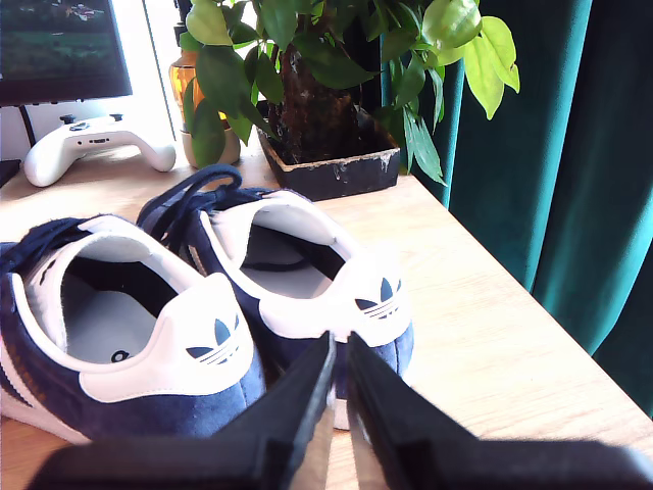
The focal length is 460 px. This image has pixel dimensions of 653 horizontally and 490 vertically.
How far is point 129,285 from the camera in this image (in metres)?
0.274

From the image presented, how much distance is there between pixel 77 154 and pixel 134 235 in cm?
36.3

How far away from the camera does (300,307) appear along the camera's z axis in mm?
215

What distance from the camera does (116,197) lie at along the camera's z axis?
48.6 centimetres

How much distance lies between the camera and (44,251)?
24.5 cm

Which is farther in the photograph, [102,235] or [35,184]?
[35,184]

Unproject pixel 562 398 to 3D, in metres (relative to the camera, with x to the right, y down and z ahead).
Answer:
(0.126, 0.085, 0.257)

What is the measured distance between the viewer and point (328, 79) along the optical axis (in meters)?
0.425

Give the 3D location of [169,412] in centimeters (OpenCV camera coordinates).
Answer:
(-6.3, 6.5, 18.1)

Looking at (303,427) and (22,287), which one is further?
(22,287)

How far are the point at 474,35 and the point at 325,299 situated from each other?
23.6cm

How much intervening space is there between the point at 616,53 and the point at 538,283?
1.142 feet

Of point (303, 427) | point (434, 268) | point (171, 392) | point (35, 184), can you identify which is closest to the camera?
point (303, 427)

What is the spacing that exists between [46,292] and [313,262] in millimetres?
142

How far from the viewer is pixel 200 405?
182 mm

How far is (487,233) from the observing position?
0.711 meters

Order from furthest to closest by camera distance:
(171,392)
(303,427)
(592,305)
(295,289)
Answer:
(592,305) → (295,289) → (171,392) → (303,427)

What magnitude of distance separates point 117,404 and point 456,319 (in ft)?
0.693

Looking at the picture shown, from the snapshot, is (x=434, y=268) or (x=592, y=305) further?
(x=592, y=305)

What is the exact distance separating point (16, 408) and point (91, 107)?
40.6cm

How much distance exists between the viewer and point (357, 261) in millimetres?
230

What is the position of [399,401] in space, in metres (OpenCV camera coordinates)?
(0.013, 0.030, 0.090)

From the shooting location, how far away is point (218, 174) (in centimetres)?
28.8
